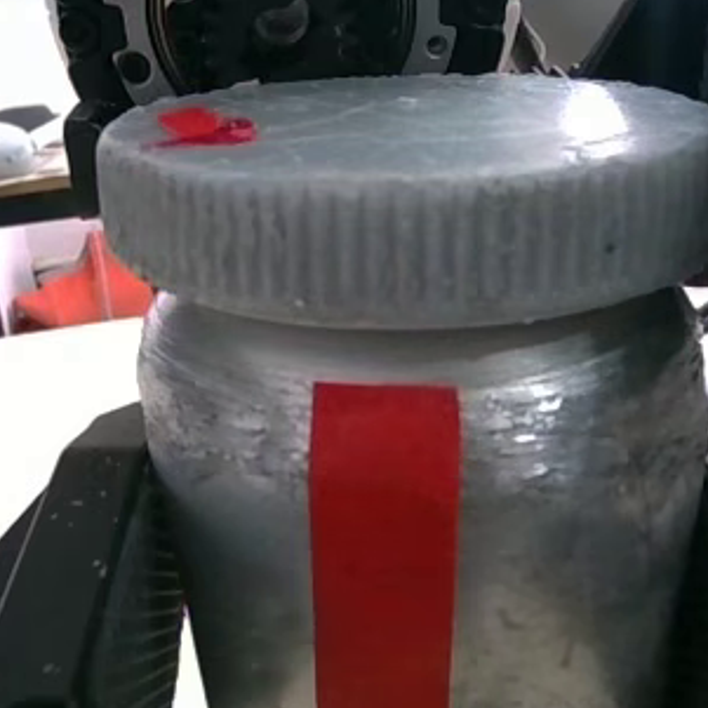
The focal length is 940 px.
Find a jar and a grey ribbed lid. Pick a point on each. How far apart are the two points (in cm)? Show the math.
Jar: pixel (398, 598), depth ≈ 6.4 cm
Grey ribbed lid: pixel (408, 198), depth ≈ 5.7 cm
Gap in the image plane ≈ 2.6 cm
Depth gap = 6.4 - 5.7 = 0.7 cm
Total distance = √(gap in the image plane² + depth gap²) = √(2.6² + 0.7²) = 2.7 cm
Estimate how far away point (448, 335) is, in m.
0.06
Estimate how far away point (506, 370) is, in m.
0.06
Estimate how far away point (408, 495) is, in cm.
6.1
